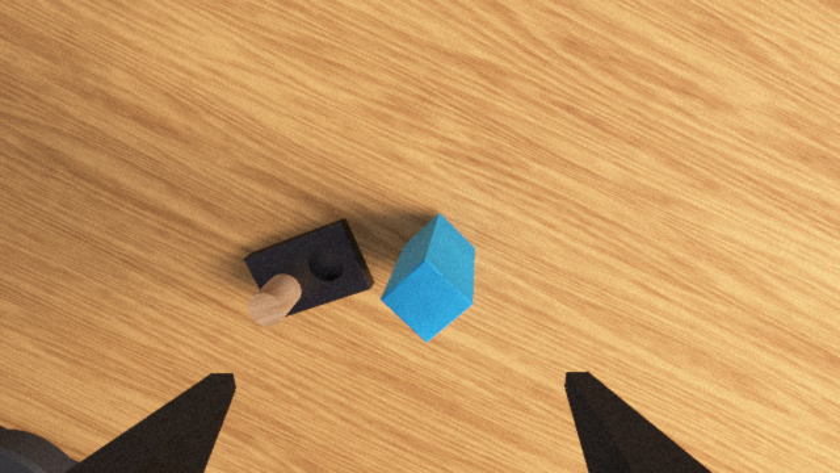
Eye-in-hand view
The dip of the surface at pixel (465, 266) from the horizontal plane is 90 deg.
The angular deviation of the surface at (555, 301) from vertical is 90 deg.
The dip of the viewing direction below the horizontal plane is 70 deg.
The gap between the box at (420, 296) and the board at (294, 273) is 0.025 meters.
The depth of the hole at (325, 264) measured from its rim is 0.008 meters.
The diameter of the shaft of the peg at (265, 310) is 0.019 meters.
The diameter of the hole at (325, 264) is 0.020 meters.
